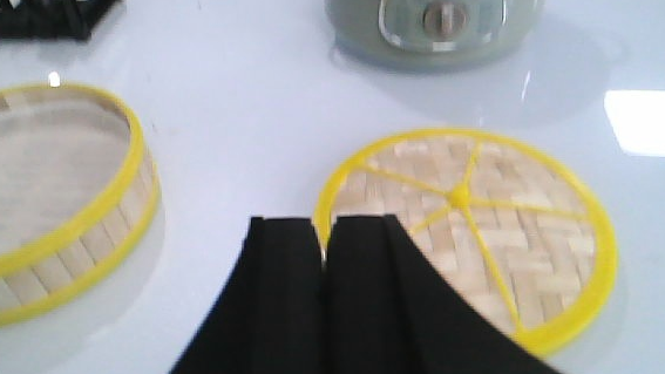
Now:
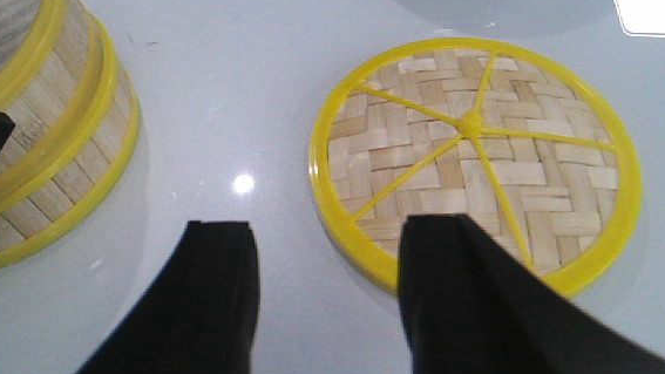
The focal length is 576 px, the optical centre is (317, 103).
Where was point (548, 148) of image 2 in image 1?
[530, 219]
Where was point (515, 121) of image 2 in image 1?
[499, 195]
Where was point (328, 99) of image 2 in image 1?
[332, 176]
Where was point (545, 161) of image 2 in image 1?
[528, 229]
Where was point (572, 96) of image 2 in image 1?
[551, 176]
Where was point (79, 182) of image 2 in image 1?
[103, 243]
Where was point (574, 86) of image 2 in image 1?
[552, 168]
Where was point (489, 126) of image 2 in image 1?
[476, 198]
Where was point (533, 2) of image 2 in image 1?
[514, 102]
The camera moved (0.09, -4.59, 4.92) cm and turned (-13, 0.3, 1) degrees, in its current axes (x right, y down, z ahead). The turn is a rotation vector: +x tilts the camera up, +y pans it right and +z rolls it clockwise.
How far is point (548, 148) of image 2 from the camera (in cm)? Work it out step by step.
Same point in image 1: (530, 219)
Lens distortion: small
Corrected for the turn = (530, 219) rotated by (13, -0.3, -1) degrees = (523, 83)
Shift in y = 83 - 148 = -65 px
Pixels from centre = 83 - 103 = -20 px
Depth = (focal length * move down - pixels from centre * move ahead) / shift = (576 * (-4.59) - (-20) * 4.92) / (-65) = (-2643.84 - (-98.4)) / (-65) = -2545.44 / (-65) = 39.2 cm
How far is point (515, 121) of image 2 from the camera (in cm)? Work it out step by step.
Same point in image 1: (499, 195)
Lens distortion: small
Corrected for the turn = (499, 195) rotated by (13, -0.3, -1) degrees = (494, 60)
Shift in y = 60 - 121 = -61 px
Pixels from centre = 60 - 103 = -43 px
Depth = (focal length * move down - pixels from centre * move ahead) / shift = (576 * (-4.59) - (-43) * 4.92) / (-61) = (-2643.84 - (-211.56)) / (-61) = -2432.28 / (-61) = 39.9 cm
